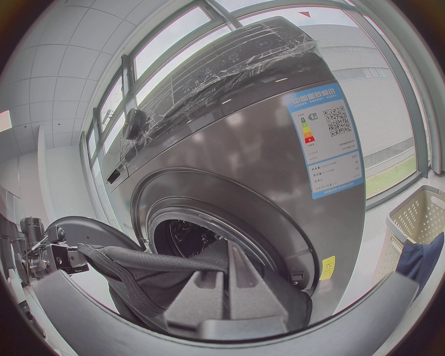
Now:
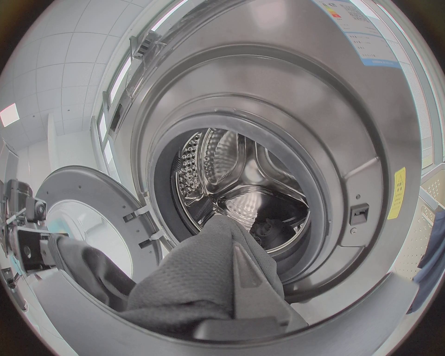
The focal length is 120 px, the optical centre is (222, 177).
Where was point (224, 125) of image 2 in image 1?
[203, 225]
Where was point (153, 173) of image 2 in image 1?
[152, 232]
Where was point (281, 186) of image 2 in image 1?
hidden
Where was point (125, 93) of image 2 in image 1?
[119, 164]
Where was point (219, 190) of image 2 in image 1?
hidden
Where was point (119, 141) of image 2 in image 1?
[117, 196]
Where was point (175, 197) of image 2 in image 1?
[170, 241]
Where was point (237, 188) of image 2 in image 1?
hidden
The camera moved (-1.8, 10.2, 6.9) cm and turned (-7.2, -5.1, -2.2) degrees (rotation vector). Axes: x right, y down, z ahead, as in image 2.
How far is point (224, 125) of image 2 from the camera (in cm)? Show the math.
Match in image 1: (203, 225)
Lens distortion: small
Without the rotation = (203, 225) rotated by (7.2, 5.1, 2.2) degrees = (213, 207)
Shift in y = 207 - 125 = 82 px
Pixels from centre = 207 - 177 = 30 px
Depth = (focal length * move down - pixels from centre * move ahead) / shift = (120 * 10.2 - 30 * 6.9) / 82 = (1224 - 207) / 82 = 1017 / 82 = 12.4 cm
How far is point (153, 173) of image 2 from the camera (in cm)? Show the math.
Match in image 1: (152, 232)
Lens distortion: too large to triangulate
Depth by eye ≈ 21.1 cm
